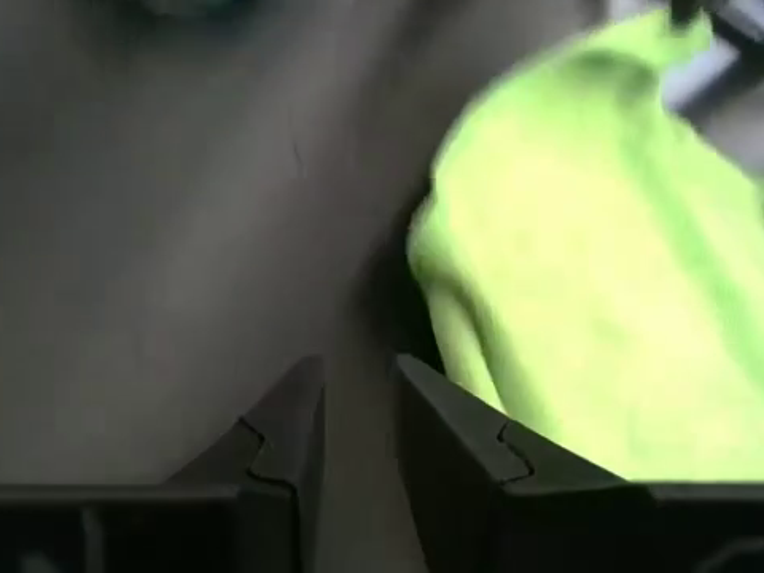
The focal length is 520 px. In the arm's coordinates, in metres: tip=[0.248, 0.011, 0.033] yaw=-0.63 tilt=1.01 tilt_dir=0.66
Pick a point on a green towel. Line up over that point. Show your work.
Green towel: pixel (615, 257)
Going straight down, the gripper lands at: (282, 445)
Error right in the picture ~ 0.147 m
Error up in the picture ~ 0.097 m
Picture right, in the arm's axes = (cos(yaw), sin(yaw)) = (cos(-0.63), sin(-0.63)) = (0.808, -0.589)
Picture up, in the arm's axes = (-sin(yaw), cos(yaw)) = (0.589, 0.808)
Move = error right * picture right + error up * picture up = 0.147 * (0.808, -0.589) + 0.097 * (0.589, 0.808) = (0.176, -0.008) m
Target = tip + move = (0.248, 0.011) + (0.176, -0.008) = (0.424, 0.003) m
Length of the move = sqrt(0.176**2 + (-0.008)**2) = 0.176 m
Lined up already (within 0.02 m)? 0.176 >= 0.02, so no
